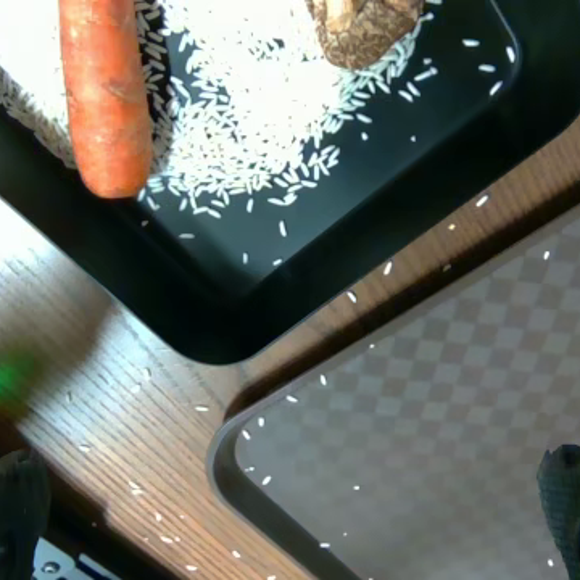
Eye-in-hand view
In the pointing direction, the distance still to close between the jaws and the black tray at pixel (258,314) is 0.131 m.
In the photo, the large brown serving tray at pixel (550,323) is found to the right of the gripper.
In the plane normal to the approach direction, the tool must move to align with the orange carrot at pixel (107,97) by 0.064 m left and 0.053 m up.
In this image, the black tray at pixel (258,314) sits on the gripper's left.
The orange carrot at pixel (107,97) sits 0.178 m from the camera.
